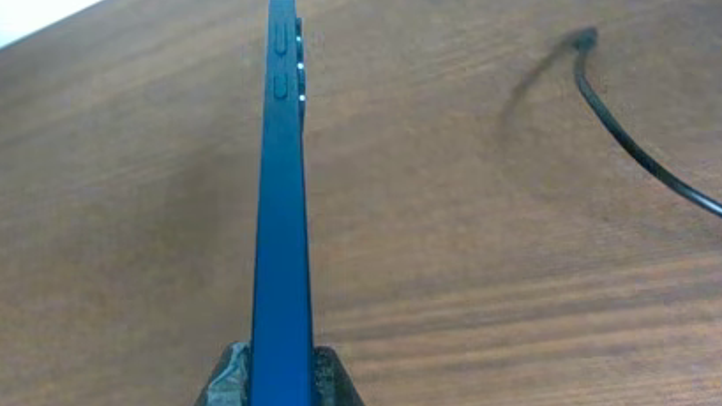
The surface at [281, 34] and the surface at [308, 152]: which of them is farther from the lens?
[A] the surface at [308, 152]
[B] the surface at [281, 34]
[A]
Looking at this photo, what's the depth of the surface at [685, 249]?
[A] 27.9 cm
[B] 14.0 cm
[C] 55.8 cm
[A]
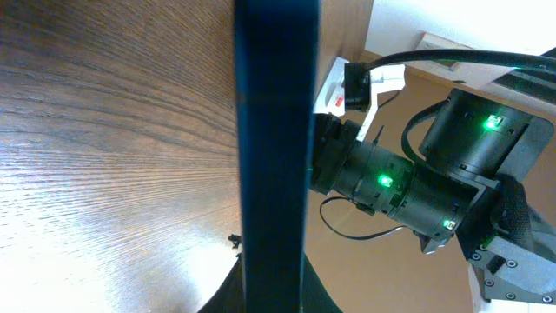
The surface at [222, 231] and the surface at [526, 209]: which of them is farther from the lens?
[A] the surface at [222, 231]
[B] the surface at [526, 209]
[A]
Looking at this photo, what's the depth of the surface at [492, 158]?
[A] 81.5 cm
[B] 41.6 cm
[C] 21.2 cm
[C]
